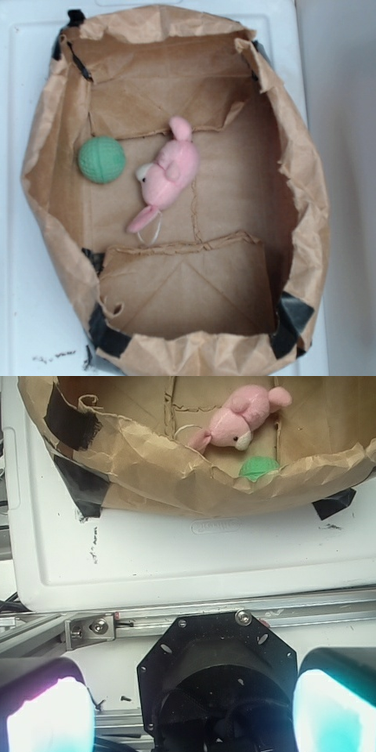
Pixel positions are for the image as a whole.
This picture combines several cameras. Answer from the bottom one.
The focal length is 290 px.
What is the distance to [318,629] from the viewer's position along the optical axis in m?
0.28

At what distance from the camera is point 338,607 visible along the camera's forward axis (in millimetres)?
275

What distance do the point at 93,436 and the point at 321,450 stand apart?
0.739ft

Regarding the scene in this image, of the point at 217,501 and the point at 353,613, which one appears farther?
the point at 353,613

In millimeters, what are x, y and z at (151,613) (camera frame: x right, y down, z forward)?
(-36, 49, 281)

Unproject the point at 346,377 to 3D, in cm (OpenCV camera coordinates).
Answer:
(15.3, -18.0, 26.3)

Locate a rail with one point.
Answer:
(267, 615)

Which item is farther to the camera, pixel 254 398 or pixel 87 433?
pixel 254 398

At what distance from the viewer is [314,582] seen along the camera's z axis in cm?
27.5

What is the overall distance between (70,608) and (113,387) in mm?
224

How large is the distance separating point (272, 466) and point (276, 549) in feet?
0.25

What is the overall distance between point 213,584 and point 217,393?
0.621 ft

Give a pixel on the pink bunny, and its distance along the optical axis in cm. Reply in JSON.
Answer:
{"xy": [237, 417], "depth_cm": 25.0}

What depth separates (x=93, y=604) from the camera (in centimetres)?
27.8

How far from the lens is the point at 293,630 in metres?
0.28

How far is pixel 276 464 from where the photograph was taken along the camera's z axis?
0.26 m

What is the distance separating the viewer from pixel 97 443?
161mm

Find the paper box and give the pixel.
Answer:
(180, 484)

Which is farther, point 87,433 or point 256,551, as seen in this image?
point 256,551

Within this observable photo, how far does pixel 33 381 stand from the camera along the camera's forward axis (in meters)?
0.17
